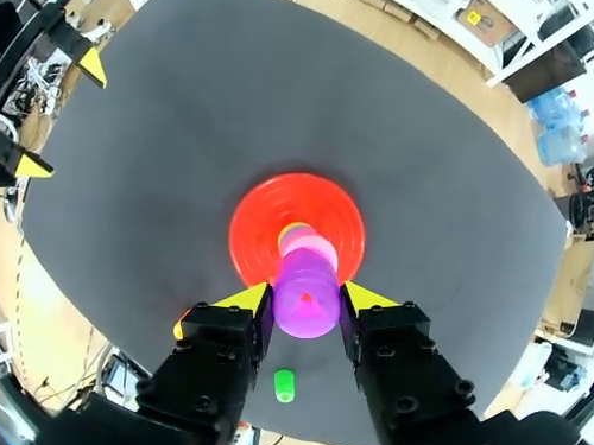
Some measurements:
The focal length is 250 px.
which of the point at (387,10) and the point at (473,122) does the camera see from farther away The point at (387,10) sits farther back.
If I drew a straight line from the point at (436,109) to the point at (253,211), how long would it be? They're about 32.6 centimetres apart.
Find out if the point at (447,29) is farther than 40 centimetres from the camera yes
